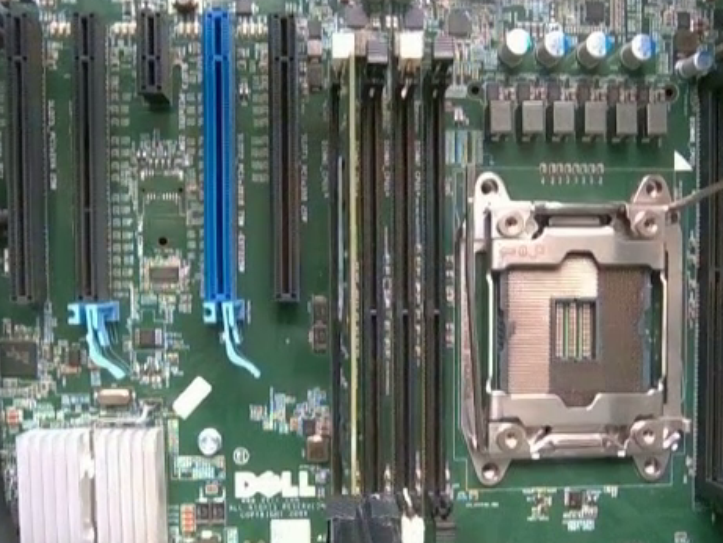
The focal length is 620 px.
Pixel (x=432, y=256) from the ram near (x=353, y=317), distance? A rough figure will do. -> Best guess: 3 centimeters.
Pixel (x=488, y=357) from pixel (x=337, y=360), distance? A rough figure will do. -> Best guess: 5 centimeters.
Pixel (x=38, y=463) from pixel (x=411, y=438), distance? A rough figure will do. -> Best guess: 12 centimeters.
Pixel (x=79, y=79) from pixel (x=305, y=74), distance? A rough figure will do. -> Best guess: 7 centimeters.
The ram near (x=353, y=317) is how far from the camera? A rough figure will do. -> Depth: 20 centimeters.
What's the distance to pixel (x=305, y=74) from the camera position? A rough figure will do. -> The camera is 20 centimeters from pixel (x=305, y=74).
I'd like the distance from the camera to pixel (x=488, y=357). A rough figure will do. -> 20 centimeters, roughly.
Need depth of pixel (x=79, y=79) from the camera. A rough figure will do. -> It's roughly 19 centimeters from the lens.
